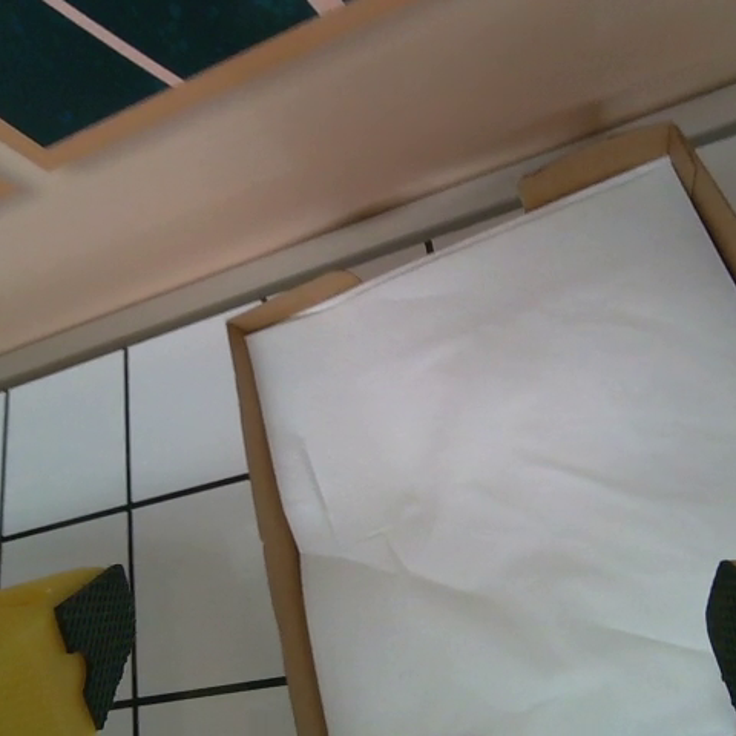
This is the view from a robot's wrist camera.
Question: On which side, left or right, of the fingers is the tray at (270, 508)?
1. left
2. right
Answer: 1

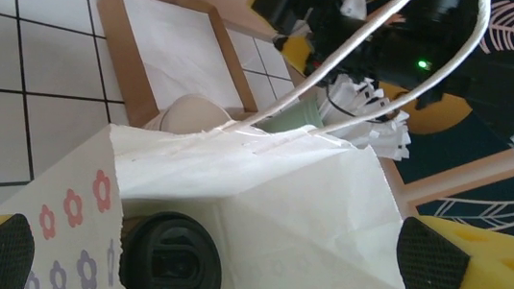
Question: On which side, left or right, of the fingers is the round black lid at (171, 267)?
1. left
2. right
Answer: 1

